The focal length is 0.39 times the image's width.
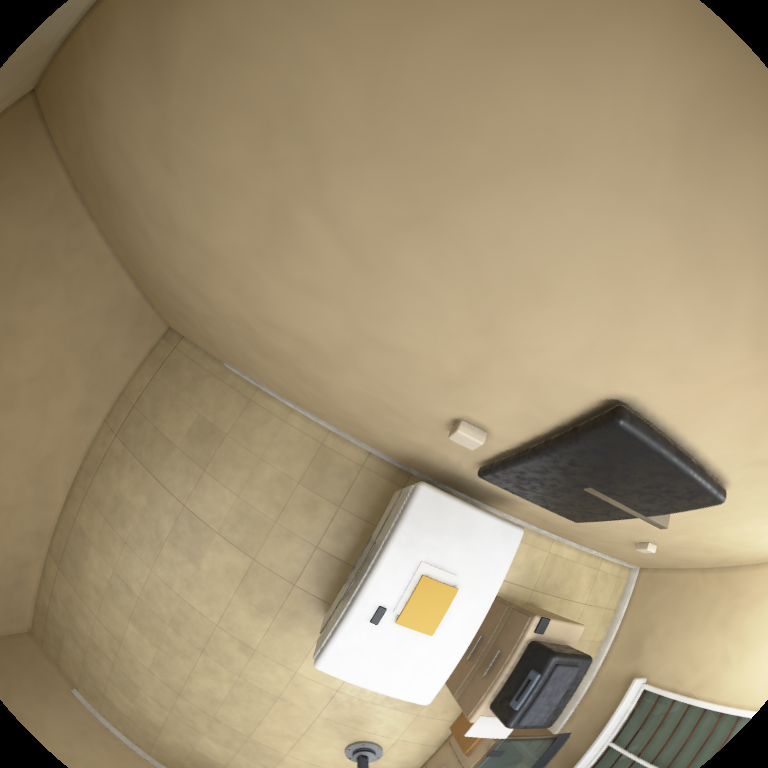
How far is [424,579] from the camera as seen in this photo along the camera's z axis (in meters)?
1.39

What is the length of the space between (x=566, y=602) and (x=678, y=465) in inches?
102.85

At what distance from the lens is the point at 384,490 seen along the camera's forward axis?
7.893ft

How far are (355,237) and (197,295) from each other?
1377 mm

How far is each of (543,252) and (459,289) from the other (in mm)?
225

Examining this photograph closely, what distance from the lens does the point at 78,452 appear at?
6.500 ft

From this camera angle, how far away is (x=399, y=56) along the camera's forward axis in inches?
10.15

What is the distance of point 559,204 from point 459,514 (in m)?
1.61

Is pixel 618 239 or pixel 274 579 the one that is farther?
pixel 274 579

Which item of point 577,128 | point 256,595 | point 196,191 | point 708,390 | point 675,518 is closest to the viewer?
point 577,128

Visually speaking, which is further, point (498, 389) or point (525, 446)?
point (525, 446)

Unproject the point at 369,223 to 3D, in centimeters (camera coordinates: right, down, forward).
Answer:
(-3.2, -35.8, 60.2)

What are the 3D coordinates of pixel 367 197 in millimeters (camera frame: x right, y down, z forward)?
(-34, -389, 542)

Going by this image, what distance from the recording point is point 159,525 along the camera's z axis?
200.2 cm

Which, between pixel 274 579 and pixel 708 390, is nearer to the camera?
pixel 708 390

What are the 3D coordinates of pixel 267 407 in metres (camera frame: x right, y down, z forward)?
(-1.063, 0.214, 2.590)

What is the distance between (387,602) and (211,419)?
217.2 cm

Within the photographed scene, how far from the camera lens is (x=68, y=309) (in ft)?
4.80

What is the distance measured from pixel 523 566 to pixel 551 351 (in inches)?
98.51

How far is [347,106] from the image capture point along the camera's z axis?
369mm

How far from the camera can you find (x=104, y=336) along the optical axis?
1.98m

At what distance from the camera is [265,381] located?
2392mm

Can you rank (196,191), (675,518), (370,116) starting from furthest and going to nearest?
(675,518) → (196,191) → (370,116)
